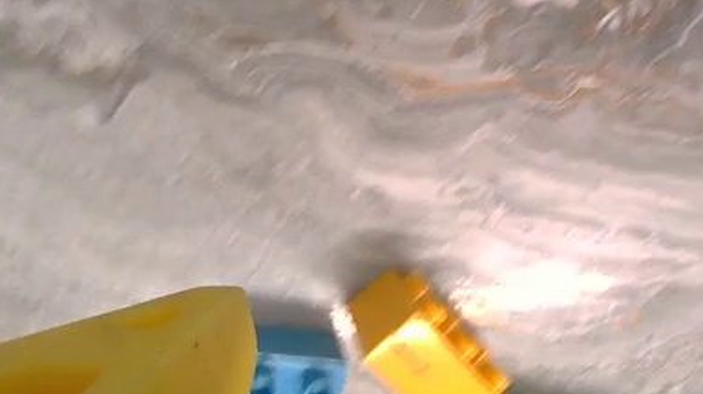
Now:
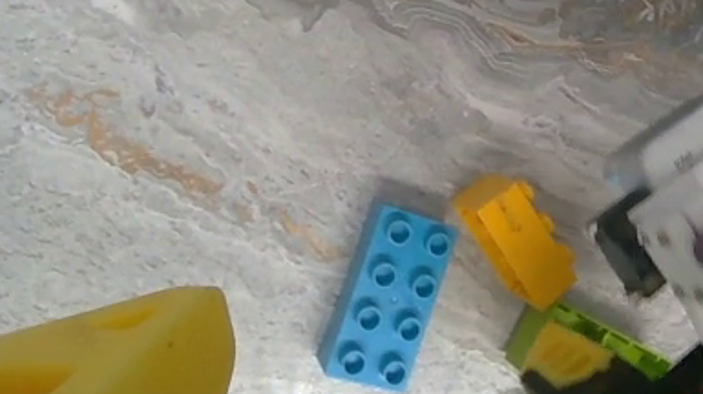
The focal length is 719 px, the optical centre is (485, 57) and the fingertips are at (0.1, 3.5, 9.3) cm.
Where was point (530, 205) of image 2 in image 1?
[438, 337]
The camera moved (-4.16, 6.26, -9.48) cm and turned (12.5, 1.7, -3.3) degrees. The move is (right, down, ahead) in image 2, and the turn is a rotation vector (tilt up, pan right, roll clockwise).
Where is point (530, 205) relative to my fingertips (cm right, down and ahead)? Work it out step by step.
Same point in image 1: (438, 337)
Lens distortion: small
Without the rotation = (438, 337) rotated by (-12.5, -1.7, 3.3) degrees = (387, 535)
Shift in y = 535 - 205 = 330 px
Pixels from centre = 535 - 57 = 478 px
Depth = (focal length * move down - pixels from centre * move ahead) / shift = (719 * 6.26 - 478 * (-9.48)) / 330 = (4500.94 - (-4531.44)) / 330 = 9032.38 / 330 = 27.4 cm
Right of the camera = (x - centre x) * depth / focal length = (530 - 485) * 27.4 / 719 = 1.7 cm
Down from the camera = (y - centre y) * depth / focal length = (205 - 57) * 27.4 / 719 = 5.6 cm
From the fingertips = (right, down, depth) - fingertips = (1.7, 5.6, 27.4) - (0.1, 3.5, 9.3) = (1.6, 2.1, 18.1) cm
If I closed now, would that point be between the fingertips? no
